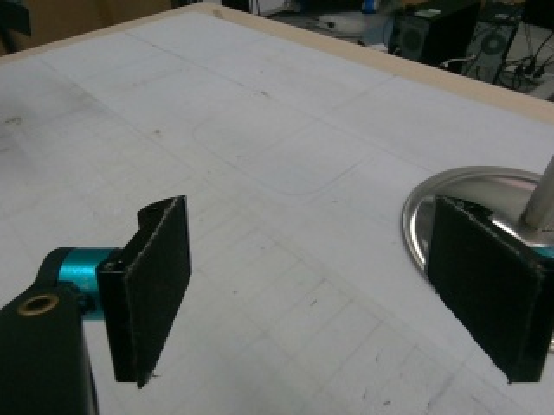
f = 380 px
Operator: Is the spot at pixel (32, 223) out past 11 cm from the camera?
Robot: Yes
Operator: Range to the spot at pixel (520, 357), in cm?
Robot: 6.9
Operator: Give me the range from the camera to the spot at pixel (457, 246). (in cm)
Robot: 8.7
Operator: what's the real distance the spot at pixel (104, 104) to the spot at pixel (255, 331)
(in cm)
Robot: 30.8
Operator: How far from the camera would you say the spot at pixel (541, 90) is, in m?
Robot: 1.570
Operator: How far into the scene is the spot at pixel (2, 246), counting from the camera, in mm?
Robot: 243
